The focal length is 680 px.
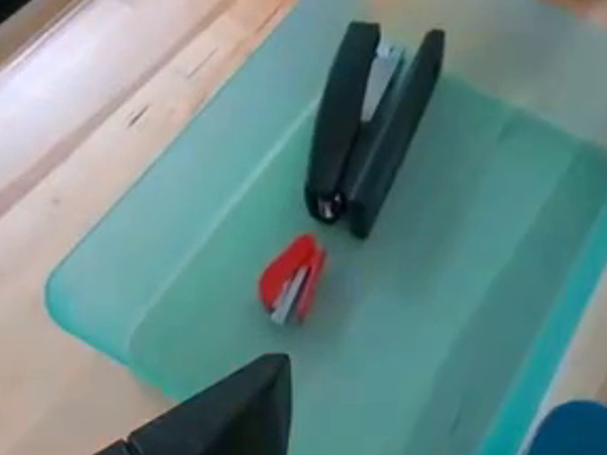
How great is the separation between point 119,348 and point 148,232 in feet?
0.190

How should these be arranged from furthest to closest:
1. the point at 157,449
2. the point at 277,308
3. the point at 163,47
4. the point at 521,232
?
1. the point at 163,47
2. the point at 521,232
3. the point at 277,308
4. the point at 157,449

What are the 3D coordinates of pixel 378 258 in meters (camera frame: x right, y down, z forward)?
(0.039, 0.016, 0.347)

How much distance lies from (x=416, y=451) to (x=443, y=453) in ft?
0.041

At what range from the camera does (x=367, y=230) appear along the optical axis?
1.133 ft

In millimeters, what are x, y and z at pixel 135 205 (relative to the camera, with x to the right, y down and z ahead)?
(-68, -9, 298)

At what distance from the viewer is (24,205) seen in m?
0.374

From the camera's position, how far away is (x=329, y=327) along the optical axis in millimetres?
331

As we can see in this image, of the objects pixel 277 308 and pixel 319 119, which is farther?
pixel 319 119

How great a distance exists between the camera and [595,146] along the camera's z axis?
0.374m

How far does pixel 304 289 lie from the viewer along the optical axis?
1.073 feet

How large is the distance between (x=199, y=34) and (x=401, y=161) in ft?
0.489

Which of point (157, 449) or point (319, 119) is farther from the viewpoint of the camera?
point (319, 119)

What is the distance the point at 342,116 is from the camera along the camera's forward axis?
354 millimetres

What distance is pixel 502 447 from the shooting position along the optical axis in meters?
0.289

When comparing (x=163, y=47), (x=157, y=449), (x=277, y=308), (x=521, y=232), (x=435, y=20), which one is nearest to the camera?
(x=157, y=449)

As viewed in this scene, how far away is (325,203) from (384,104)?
6.8cm

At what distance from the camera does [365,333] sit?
328mm

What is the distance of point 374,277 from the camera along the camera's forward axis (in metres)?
0.343

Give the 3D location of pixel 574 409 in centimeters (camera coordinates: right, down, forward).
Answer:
(10.2, 6.9, 24.3)

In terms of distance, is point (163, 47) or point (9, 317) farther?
point (163, 47)

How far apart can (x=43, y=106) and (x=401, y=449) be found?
0.270 meters

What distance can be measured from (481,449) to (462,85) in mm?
212
